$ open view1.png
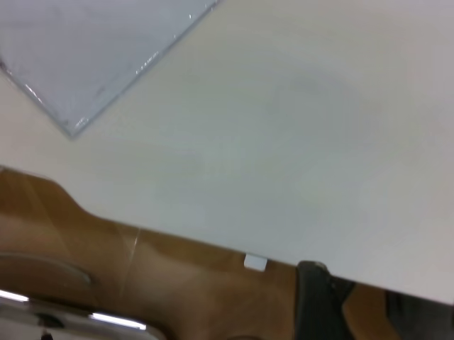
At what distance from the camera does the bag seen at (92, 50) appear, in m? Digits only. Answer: 0.417
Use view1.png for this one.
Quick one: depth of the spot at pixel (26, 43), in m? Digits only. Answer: 0.419
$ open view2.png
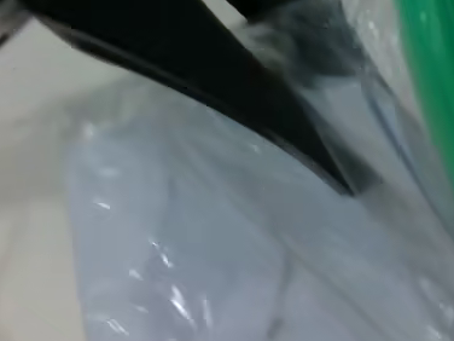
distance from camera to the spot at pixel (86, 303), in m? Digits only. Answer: 0.310
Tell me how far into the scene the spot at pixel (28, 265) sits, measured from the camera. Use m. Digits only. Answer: 0.327
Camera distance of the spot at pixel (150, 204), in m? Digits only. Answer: 0.319
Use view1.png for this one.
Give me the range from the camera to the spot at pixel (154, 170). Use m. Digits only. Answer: 0.399
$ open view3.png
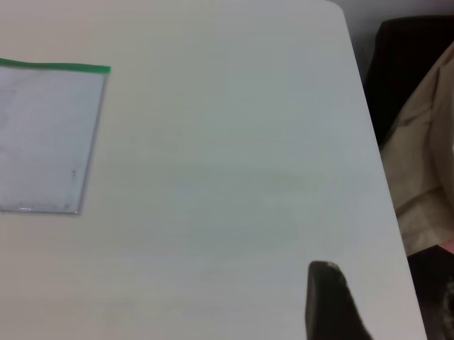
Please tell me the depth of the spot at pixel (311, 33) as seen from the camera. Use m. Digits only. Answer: 0.643
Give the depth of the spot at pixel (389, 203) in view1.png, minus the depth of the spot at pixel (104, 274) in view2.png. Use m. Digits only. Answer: 0.098
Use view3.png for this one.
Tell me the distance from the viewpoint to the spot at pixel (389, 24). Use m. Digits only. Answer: 0.801
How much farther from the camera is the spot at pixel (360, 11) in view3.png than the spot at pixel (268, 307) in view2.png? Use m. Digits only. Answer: 0.524
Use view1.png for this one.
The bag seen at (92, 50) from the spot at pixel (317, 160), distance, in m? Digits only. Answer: 0.240
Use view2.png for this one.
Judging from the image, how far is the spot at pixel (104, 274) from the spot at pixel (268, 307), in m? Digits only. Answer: 0.075
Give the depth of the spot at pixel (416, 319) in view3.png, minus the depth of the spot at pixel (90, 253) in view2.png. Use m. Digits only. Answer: 0.116
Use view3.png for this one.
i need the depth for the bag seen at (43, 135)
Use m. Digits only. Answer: 0.495
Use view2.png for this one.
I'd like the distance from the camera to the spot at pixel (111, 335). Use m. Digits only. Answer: 0.298
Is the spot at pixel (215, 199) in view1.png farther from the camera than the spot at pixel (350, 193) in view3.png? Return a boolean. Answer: False
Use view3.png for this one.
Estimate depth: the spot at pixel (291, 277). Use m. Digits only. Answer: 0.445
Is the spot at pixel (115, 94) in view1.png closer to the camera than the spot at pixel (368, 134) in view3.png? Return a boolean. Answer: True
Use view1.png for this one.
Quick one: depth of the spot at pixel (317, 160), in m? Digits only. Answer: 0.411
